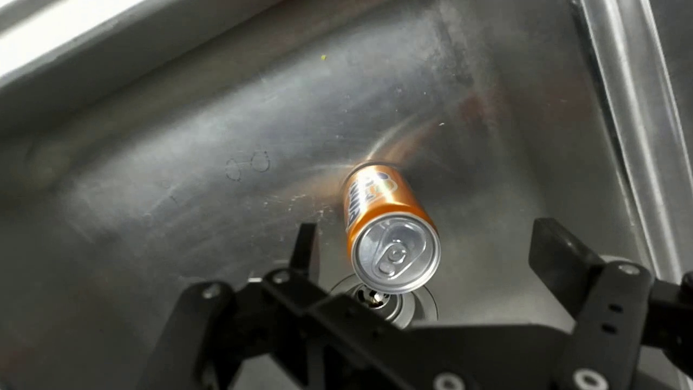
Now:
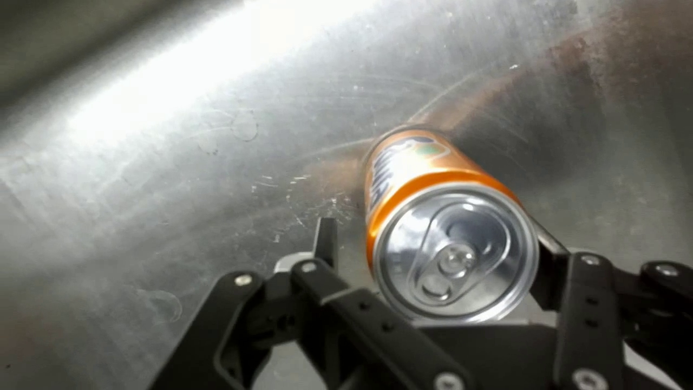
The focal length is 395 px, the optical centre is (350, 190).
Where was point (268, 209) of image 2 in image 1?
[275, 218]
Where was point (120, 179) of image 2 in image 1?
[169, 198]
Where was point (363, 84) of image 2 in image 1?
[342, 134]
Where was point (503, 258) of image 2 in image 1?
[422, 252]
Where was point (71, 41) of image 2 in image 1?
[140, 105]
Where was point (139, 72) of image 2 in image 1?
[187, 126]
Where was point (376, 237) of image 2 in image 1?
[352, 242]
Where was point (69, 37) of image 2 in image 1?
[139, 102]
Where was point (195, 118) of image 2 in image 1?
[225, 156]
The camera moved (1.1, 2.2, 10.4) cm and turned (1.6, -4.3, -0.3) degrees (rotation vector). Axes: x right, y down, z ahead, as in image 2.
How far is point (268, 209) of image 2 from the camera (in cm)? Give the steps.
Same point in image 1: (275, 218)
Lens distortion: small
With the camera's turn undone = (275, 218) rotated by (-1.6, 4.3, 0.3) degrees = (305, 228)
Shift in x = 305 − 268 = 37 px
Pixels from centre = 305 − 350 = -45 px
Depth = (focal length × move right − pixels from centre × move ahead) / shift = (395 × 1.1 − (-45) × 10.4) / 37 = (434.5 − (-468)) / 37 = 902.5 / 37 = 24.4 cm
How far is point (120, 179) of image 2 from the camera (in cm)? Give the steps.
Same point in image 1: (169, 198)
Lens distortion: small
With the camera's turn undone = (169, 198) rotated by (-1.6, 4.3, 0.3) degrees = (204, 208)
Shift in x = 204 − 120 = 84 px
Pixels from centre = 204 − 350 = -146 px
Depth = (focal length × move right − pixels from centre × move ahead) / shift = (395 × 1.1 − (-146) × 10.4) / 84 = (434.5 − (-1518.4)) / 84 = 1952.9 / 84 = 23.2 cm
